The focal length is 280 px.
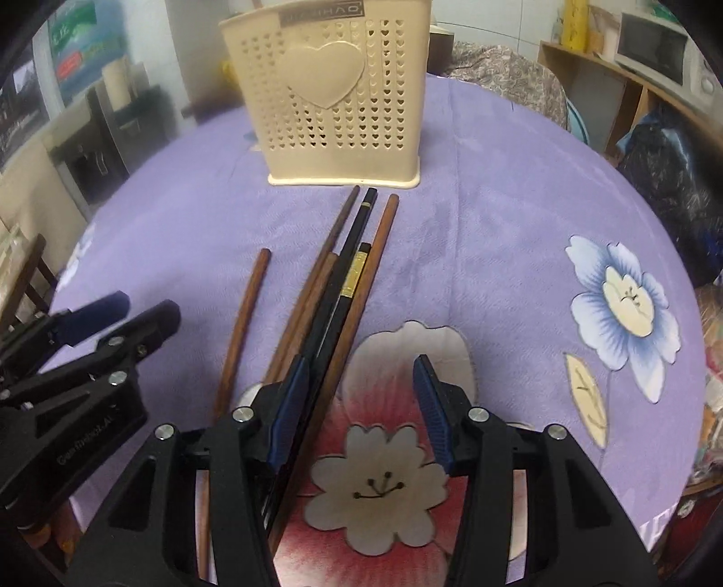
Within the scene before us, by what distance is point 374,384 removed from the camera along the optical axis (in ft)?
0.412

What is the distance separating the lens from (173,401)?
120mm

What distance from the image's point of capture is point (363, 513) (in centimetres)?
9.1

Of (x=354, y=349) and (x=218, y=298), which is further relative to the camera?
(x=218, y=298)

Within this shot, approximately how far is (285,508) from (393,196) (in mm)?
206

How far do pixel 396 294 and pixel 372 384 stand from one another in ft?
0.171

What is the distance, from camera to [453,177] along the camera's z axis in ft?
0.708

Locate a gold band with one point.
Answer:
[351,280]

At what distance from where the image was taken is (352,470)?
10.3 cm

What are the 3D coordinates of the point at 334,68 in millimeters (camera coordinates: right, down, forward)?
(-18, -142, 133)

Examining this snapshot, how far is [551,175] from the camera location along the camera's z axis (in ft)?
0.733

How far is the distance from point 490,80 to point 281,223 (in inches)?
27.44

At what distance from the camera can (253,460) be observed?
62mm

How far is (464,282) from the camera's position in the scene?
0.155 m

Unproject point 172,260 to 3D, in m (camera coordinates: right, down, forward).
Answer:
(-0.148, -0.025, 0.180)

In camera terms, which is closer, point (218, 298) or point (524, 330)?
point (524, 330)

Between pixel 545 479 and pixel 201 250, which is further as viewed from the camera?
pixel 201 250

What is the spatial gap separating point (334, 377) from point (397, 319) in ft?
0.145
